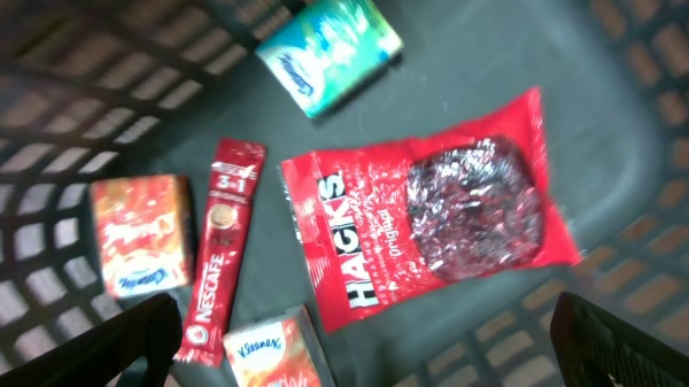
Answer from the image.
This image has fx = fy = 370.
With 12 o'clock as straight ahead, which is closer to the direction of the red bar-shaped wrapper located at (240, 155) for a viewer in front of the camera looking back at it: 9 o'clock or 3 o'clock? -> 3 o'clock
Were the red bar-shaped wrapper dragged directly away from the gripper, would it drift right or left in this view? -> left
